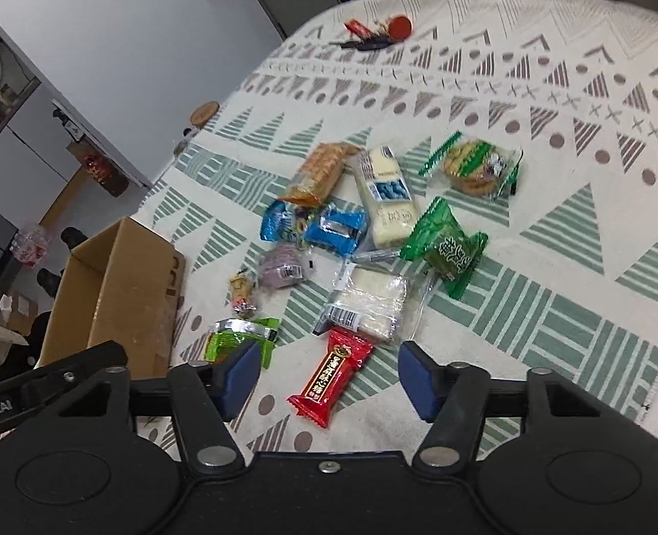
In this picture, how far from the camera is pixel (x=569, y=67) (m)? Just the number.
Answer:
0.306
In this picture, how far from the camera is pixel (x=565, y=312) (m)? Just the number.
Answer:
0.219
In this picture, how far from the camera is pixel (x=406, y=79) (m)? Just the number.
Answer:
0.420
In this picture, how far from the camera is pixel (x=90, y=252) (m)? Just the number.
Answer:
0.416
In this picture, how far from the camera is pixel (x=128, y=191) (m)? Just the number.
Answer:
1.674
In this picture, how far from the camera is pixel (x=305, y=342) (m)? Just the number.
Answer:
0.298
